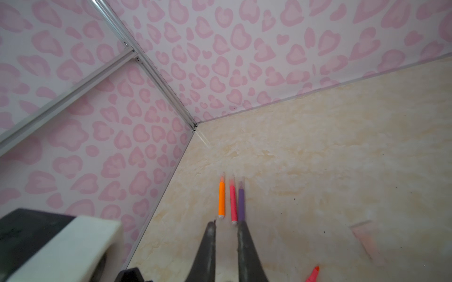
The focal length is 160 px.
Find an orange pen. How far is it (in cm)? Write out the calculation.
Position in the image: (222, 177)
Edges: (221, 173), (221, 218)
Size in the image = 218 - 173 = 45 px
Real size ~ 13.0 cm
Depth = focal length * real size / size in the image = 160 * 13.0 / 45 = 46.2 cm
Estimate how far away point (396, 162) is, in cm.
30.6
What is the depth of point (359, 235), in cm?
26.8
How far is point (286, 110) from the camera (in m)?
0.555
